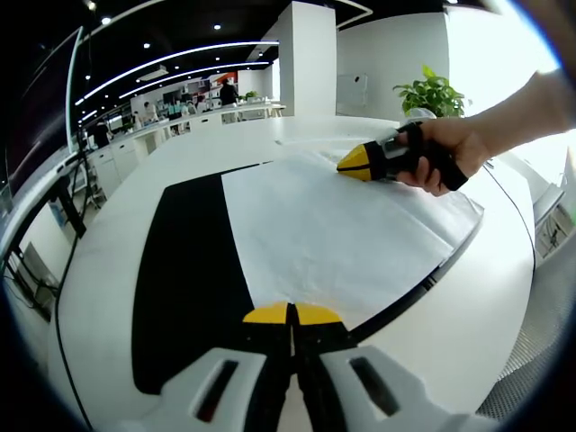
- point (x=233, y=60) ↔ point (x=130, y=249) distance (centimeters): 707.2
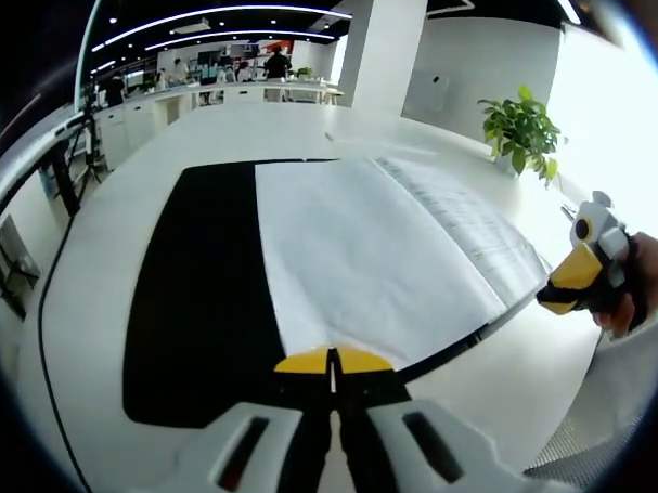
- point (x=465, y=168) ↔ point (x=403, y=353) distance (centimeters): 54.7
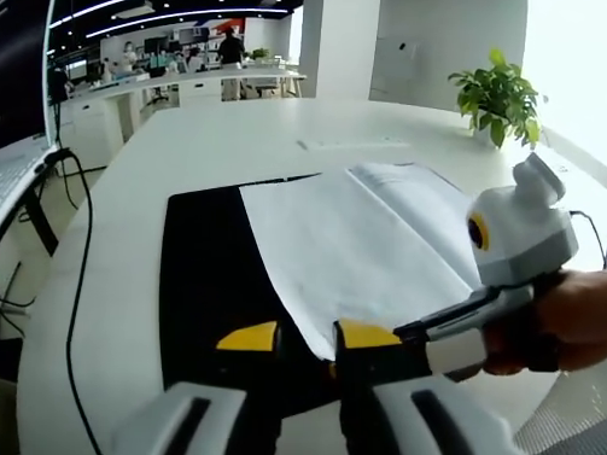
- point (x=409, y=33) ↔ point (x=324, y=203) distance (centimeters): 344.0
